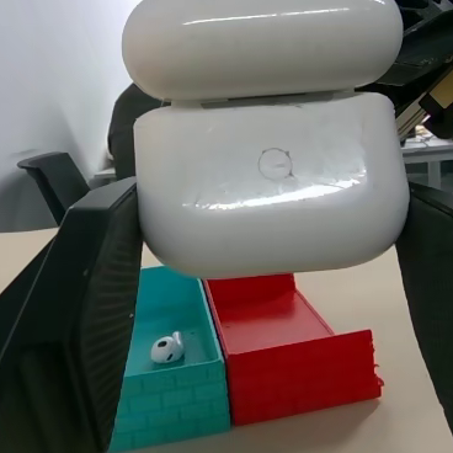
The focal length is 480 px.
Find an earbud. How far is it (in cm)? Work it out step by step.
Location: (168, 350)
Edges: (151, 354), (182, 344)
Size in the image = √((182 − 151)² + (354 − 344)²) = 33 px
Real size ≈ 2.0 cm
Distance from the camera = focal length × real size / size in the image = 480 × 2.0 / 33 = 29.1 cm
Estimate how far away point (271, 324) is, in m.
0.340
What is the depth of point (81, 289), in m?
0.064
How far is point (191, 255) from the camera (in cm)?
8.8
